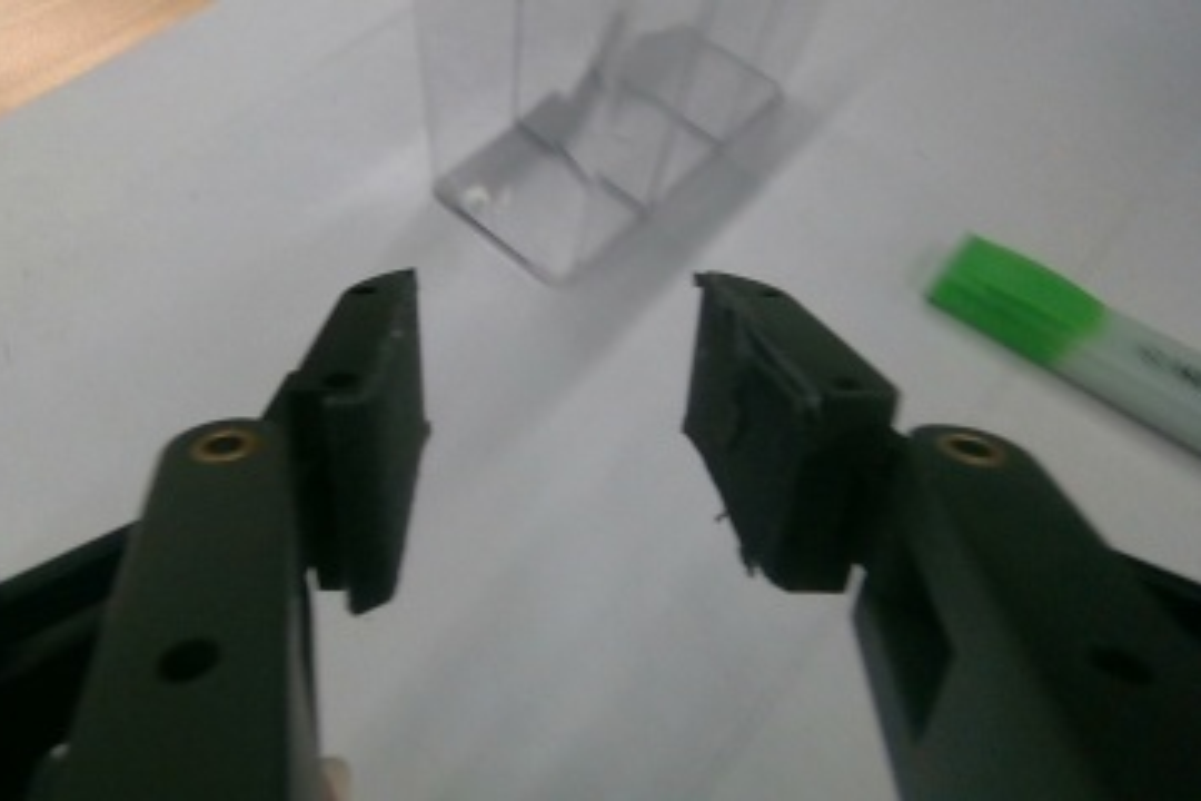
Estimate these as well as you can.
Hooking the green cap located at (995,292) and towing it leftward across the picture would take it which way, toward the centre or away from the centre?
toward the centre
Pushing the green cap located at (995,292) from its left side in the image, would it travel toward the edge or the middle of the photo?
the edge
